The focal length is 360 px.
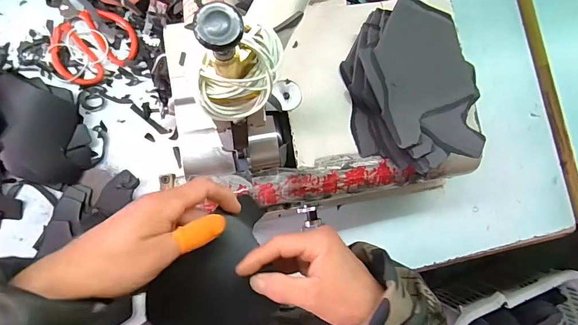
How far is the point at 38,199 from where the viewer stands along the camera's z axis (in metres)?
0.504

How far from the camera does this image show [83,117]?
51.3 centimetres

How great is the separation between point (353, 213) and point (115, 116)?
371 millimetres

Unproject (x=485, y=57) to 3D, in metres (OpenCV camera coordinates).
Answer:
(0.321, -0.172, 0.562)

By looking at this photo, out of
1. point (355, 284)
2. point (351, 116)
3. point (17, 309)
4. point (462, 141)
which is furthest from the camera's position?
point (351, 116)

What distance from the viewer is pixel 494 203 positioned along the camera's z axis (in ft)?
1.798

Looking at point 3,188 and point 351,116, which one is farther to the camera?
point 3,188

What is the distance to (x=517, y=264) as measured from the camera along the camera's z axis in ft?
4.286

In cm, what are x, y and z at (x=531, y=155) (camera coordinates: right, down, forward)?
(39.2, -1.1, 55.6)

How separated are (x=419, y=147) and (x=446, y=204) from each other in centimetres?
22.1

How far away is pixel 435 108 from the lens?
370 mm

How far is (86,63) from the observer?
52.2 centimetres

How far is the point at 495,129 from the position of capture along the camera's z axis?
0.558m

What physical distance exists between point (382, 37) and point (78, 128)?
0.415 meters

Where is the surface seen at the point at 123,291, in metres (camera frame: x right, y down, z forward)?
(-0.114, 0.089, 0.257)

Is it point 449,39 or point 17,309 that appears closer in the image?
point 17,309

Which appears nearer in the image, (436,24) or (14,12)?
(436,24)

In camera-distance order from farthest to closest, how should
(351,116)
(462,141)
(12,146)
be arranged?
(12,146)
(351,116)
(462,141)

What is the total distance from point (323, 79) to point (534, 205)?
420 mm

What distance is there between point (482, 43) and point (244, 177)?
0.456 meters

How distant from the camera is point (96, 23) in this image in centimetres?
52.4

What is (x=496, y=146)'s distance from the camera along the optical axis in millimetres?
559

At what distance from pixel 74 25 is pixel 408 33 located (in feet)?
1.516
